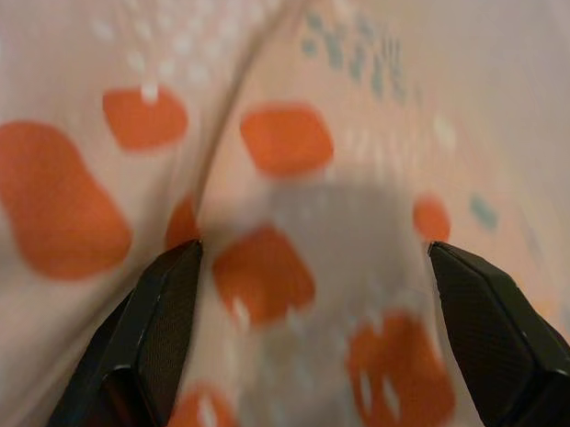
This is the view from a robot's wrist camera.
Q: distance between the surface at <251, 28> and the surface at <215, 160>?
About 0.049 metres.
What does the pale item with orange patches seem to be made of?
It seems to be made of soft cloth.
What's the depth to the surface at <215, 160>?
About 0.109 metres.
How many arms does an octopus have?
Eight
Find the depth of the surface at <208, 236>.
About 0.106 metres.
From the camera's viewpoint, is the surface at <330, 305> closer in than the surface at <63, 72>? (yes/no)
No.
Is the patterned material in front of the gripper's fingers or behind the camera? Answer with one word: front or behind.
Front
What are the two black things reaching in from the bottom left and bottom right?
Gripper fingers
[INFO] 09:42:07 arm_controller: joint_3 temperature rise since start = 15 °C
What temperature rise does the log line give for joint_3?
15 °C
